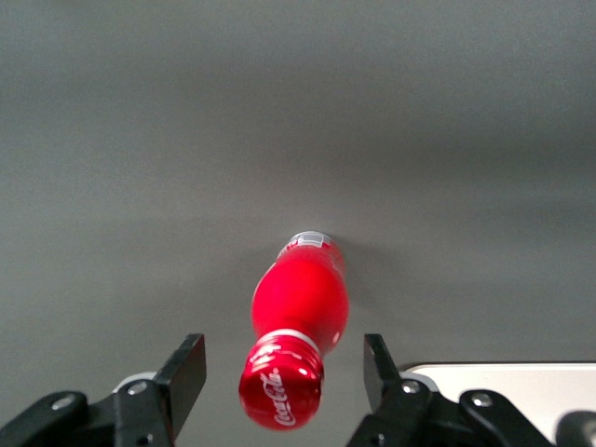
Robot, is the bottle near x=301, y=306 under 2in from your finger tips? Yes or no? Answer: yes
